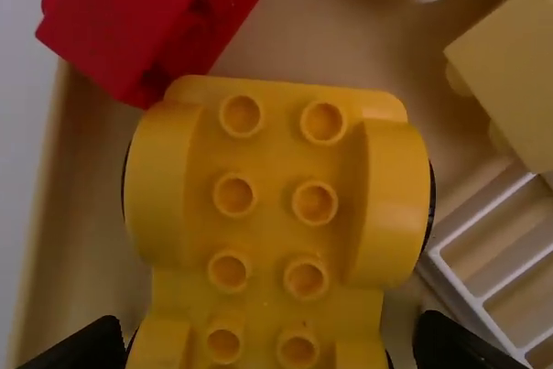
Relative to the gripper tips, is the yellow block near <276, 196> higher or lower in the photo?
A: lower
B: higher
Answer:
B: higher
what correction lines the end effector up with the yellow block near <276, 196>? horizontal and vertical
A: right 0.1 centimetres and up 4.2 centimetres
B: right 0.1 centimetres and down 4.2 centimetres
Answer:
A: right 0.1 centimetres and up 4.2 centimetres
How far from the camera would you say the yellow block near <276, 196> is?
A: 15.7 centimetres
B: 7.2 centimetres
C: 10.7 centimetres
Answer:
B: 7.2 centimetres
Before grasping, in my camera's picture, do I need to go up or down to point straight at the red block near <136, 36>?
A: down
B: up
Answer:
B: up
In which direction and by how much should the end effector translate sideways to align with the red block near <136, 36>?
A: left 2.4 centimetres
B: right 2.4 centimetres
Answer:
A: left 2.4 centimetres
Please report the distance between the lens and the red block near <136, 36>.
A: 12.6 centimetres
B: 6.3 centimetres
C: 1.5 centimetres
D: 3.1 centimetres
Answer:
B: 6.3 centimetres
